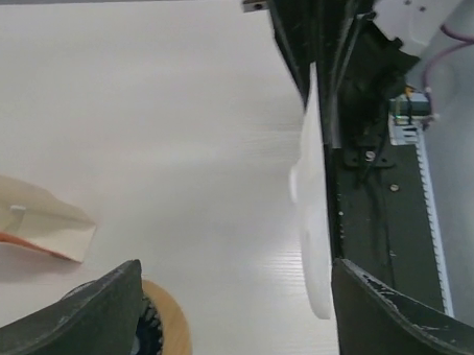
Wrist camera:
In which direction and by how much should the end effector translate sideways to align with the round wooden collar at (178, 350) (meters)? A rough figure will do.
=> Left by 0.05 meters
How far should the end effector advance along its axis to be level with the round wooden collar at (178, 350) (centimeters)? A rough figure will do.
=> About 6 centimeters
